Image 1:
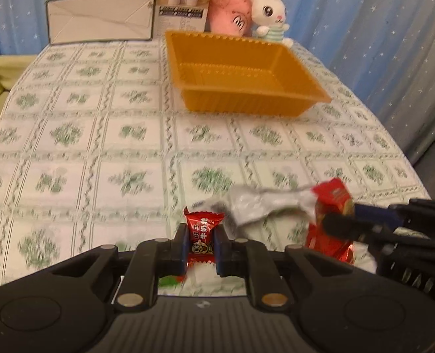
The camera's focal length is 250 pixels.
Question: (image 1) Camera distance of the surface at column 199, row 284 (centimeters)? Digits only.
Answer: 22.4

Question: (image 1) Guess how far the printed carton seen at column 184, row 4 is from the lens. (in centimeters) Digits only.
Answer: 49.4

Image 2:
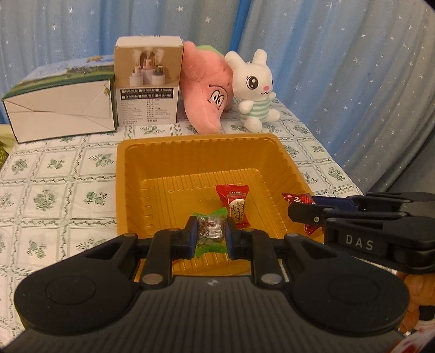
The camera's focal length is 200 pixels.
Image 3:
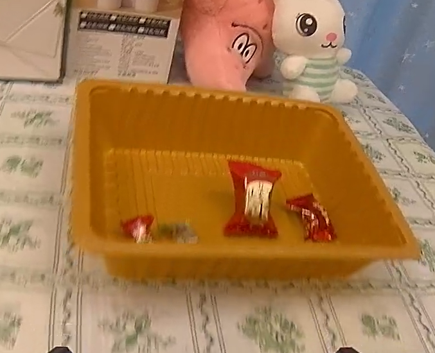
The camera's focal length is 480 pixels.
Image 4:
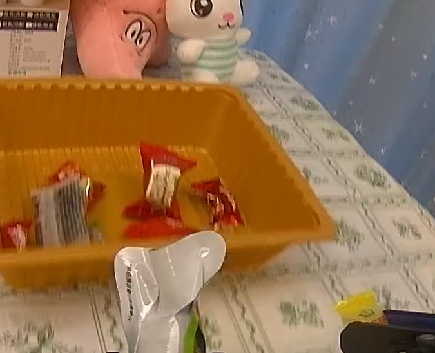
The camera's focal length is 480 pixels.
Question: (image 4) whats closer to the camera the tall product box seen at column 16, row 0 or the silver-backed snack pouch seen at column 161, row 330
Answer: silver-backed snack pouch

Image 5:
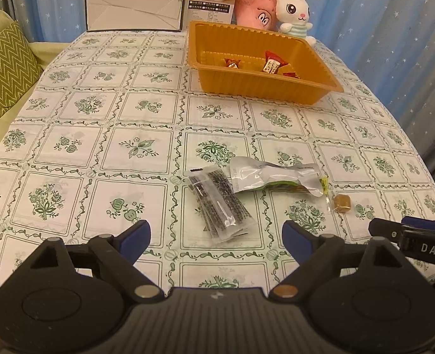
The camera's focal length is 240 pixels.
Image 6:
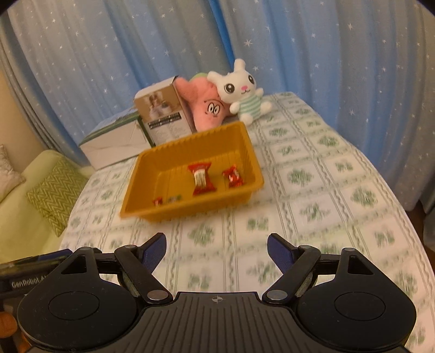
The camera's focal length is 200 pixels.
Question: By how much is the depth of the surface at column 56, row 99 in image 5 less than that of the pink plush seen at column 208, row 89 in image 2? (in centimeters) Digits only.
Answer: 10.1

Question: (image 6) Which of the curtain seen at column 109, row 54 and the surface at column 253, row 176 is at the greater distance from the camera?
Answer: curtain seen at column 109, row 54

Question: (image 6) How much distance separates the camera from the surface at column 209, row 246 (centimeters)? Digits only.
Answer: 33.4

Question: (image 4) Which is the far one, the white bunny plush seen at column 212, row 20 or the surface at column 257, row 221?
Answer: white bunny plush seen at column 212, row 20

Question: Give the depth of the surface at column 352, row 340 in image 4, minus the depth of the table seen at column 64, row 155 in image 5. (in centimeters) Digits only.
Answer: -6.0

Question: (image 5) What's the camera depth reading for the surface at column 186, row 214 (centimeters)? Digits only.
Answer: 24.5

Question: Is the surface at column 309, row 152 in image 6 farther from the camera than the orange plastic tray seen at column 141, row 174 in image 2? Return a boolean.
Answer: true

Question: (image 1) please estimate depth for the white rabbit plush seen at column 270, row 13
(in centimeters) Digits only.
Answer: 53.2

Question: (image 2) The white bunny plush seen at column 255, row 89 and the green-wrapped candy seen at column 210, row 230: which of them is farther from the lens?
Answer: white bunny plush

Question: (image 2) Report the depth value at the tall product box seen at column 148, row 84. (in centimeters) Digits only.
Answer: 36.5

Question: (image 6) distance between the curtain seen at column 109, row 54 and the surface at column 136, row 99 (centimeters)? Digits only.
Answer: 46.3

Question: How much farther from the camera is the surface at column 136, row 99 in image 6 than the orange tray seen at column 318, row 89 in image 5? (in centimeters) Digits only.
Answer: 17.5

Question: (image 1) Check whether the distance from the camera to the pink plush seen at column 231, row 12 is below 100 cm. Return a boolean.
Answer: true

